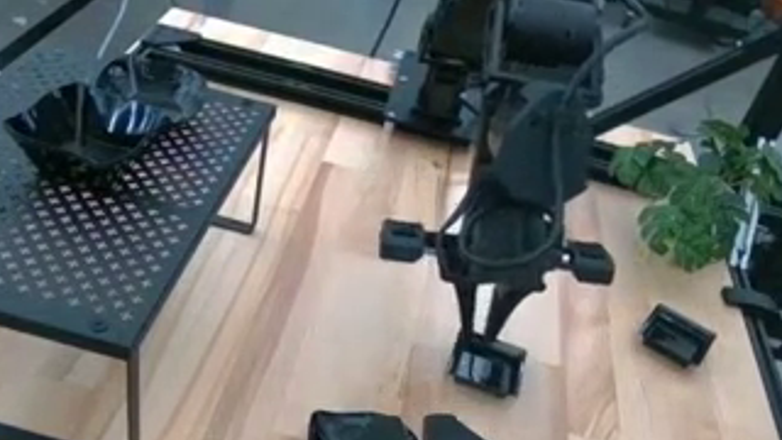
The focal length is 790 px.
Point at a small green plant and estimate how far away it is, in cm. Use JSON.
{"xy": [700, 191], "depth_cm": 80.9}
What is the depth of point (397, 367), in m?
0.666
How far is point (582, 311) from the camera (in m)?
0.769
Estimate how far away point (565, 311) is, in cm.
76.4
